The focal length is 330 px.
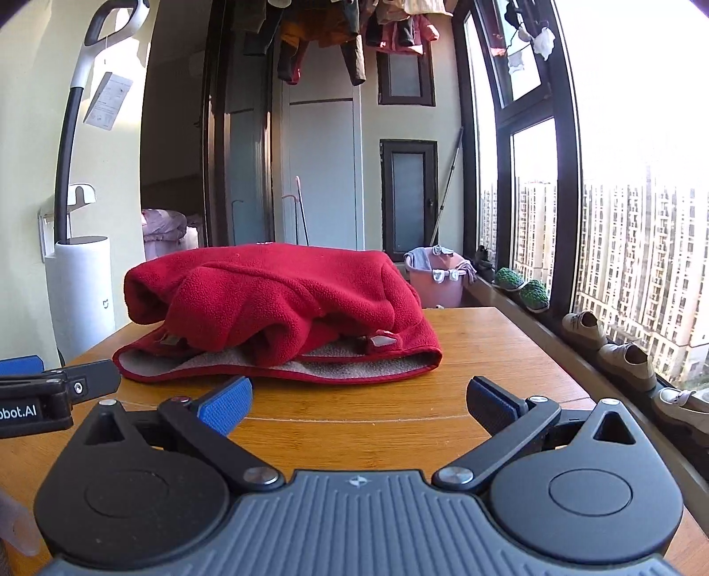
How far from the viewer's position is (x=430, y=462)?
0.630 ft

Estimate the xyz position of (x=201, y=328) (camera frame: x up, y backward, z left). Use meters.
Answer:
(-0.022, -0.254, 0.129)

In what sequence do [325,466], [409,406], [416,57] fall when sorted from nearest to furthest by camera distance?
[325,466] → [409,406] → [416,57]

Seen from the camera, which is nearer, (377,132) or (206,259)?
(206,259)

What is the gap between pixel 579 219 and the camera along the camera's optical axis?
1034 mm

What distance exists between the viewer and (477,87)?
1.997 meters

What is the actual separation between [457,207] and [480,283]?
0.721 m

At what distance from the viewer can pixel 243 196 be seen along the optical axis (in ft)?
7.026

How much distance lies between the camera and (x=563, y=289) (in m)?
1.148

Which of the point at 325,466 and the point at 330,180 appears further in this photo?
the point at 330,180

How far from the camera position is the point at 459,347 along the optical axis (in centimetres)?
36.4

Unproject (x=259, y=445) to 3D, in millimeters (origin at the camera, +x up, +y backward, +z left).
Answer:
(-101, -214, 69)

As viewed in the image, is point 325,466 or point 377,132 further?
point 377,132

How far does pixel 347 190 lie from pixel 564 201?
162.6cm

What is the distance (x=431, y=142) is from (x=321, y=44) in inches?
45.40

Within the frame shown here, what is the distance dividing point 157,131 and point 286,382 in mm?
2543

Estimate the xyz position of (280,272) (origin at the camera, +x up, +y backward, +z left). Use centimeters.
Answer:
(2.6, -28.4, 6.7)

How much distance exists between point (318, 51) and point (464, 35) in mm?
1167

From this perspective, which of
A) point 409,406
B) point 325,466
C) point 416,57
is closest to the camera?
point 325,466

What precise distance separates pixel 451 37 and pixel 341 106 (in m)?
1.116

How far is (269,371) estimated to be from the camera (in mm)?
281

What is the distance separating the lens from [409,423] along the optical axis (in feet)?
0.780

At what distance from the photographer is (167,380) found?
0.955ft
